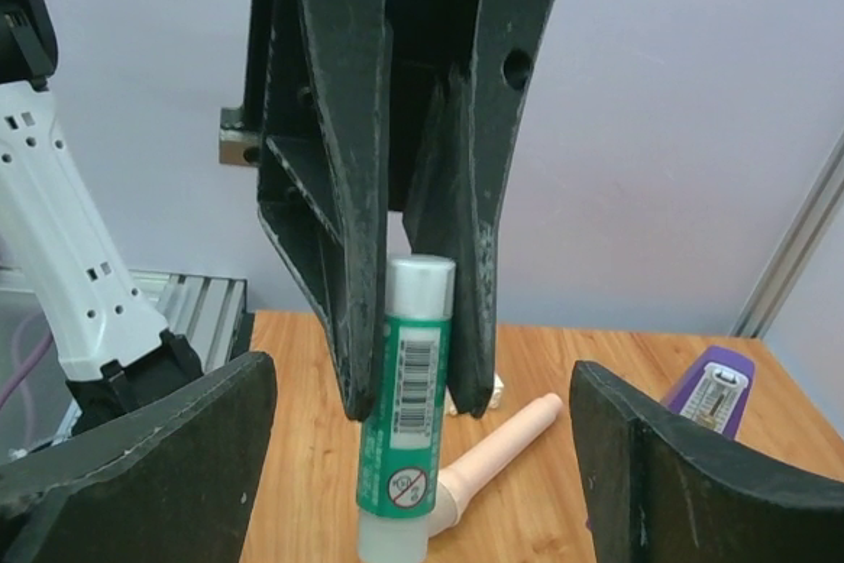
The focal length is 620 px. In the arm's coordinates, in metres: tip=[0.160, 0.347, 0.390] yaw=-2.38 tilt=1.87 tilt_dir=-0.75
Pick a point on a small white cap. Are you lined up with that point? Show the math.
Small white cap: pixel (390, 537)
Going straight down, the gripper lands at: (420, 369)
Error right in the picture: about -0.001 m
Error up in the picture: about -0.025 m
Picture right, in the arm's axes = (cos(yaw), sin(yaw)) = (cos(-2.38), sin(-2.38)) = (-0.724, -0.690)
Picture up, in the arm's axes = (-sin(yaw), cos(yaw)) = (0.690, -0.724)
Move = error right * picture right + error up * picture up = -0.001 * (-0.724, -0.690) + (-0.025) * (0.690, -0.724) = (-0.017, 0.019) m
Goal = tip + move = (0.160, 0.347) + (-0.017, 0.019) = (0.143, 0.366) m
Distance to move = sqrt((-0.017)^2 + 0.019^2) = 0.025 m
Lined up (within 0.02 m)? 0.025 >= 0.02, so no
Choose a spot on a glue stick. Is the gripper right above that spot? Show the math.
Glue stick: pixel (403, 427)
Going straight down, the gripper lands at: (420, 369)
Error right in the picture: about -0.002 m
Error up in the picture: about -0.015 m
Picture right, in the arm's axes = (cos(yaw), sin(yaw)) = (cos(-2.38), sin(-2.38)) = (-0.724, -0.690)
Picture up, in the arm's axes = (-sin(yaw), cos(yaw)) = (0.690, -0.724)
Move = error right * picture right + error up * picture up = -0.002 * (-0.724, -0.690) + (-0.015) * (0.690, -0.724) = (-0.009, 0.012) m
Goal = tip + move = (0.160, 0.347) + (-0.009, 0.012) = (0.151, 0.359) m
Distance to move = sqrt((-0.009)^2 + 0.012^2) = 0.015 m
Lined up (within 0.02 m)? 0.015 < 0.02, so yes
